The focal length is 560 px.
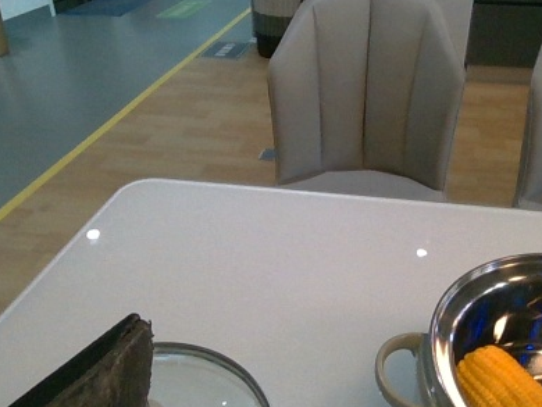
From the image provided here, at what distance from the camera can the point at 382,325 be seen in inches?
23.47

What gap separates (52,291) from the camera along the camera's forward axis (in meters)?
0.681

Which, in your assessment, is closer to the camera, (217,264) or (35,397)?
(35,397)

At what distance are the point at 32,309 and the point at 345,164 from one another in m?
1.038

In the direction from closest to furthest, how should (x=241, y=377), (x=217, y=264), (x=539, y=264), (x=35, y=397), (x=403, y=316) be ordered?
(x=35, y=397)
(x=539, y=264)
(x=241, y=377)
(x=403, y=316)
(x=217, y=264)

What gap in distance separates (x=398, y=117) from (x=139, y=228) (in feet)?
2.862

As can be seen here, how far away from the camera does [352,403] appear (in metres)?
0.507

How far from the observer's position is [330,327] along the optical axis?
0.599 m

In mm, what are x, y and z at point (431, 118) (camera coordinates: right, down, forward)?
(403, -213, 1367)

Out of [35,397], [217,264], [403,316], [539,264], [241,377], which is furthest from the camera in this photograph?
[217,264]

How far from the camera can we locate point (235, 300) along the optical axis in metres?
0.646

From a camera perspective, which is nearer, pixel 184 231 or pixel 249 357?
pixel 249 357

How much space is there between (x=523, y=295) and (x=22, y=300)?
1.794 feet

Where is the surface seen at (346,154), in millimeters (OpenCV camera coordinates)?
(211, -134, 1533)

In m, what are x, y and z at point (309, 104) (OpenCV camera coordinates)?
(0.101, -0.254, 1.440)

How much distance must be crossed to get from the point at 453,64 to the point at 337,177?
0.424m

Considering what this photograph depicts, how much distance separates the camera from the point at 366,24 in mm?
1370

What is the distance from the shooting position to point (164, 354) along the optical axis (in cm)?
56.3

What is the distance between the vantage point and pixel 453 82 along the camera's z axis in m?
1.289

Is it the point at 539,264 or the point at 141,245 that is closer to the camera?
the point at 539,264

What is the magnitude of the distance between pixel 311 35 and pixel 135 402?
1366 millimetres

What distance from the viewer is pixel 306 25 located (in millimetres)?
1365

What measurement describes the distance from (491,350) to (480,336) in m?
0.035
